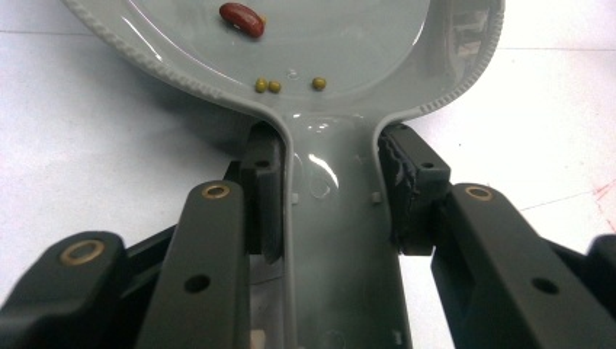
Work out how far the surface at column 532, row 239 is from the camera's viewpoint.
(a) 60 mm (b) 33 mm
Answer: (a) 60 mm
What's the camera's distance to the surface at column 153, row 242?
(a) 135 mm (b) 33 mm (c) 67 mm (d) 17 mm
Answer: (c) 67 mm
Assess if the surface at column 586, row 259 is at a larger distance from the camera than the surface at column 39, row 224.
(a) No (b) Yes
Answer: (a) No
